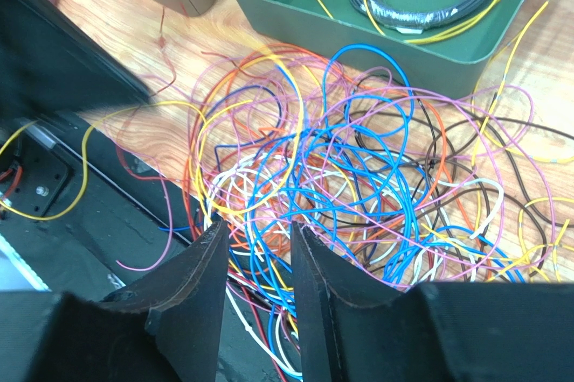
Looking at this frame, should the TCP go left to align with the green tray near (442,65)? No.
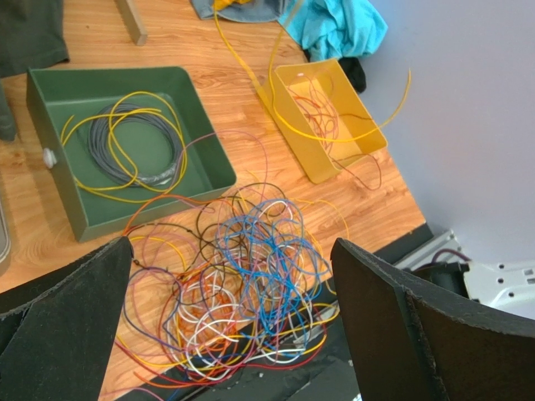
Looking at this frame, should the TCP go left to align with the green tray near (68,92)? Yes.
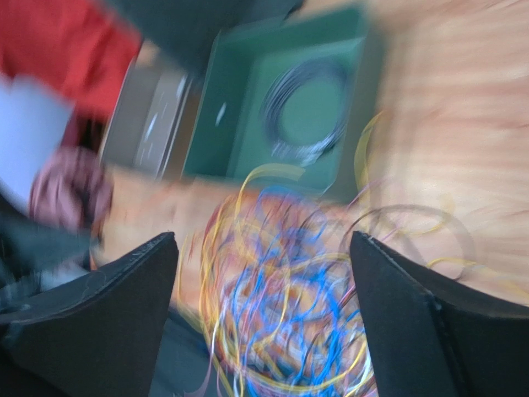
Looking at this frame, should the TCP go left to align with the grey coil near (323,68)? No.
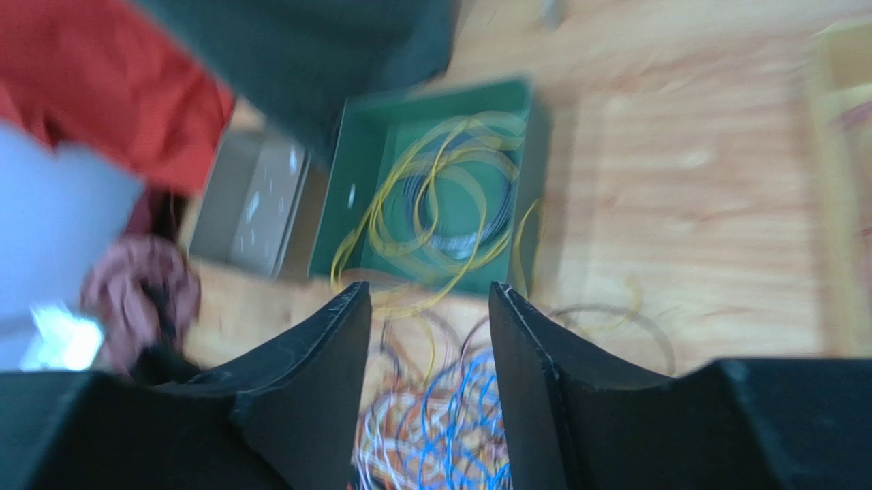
Looking at this frame, should the TCP go left to align with the green tray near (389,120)? Yes.
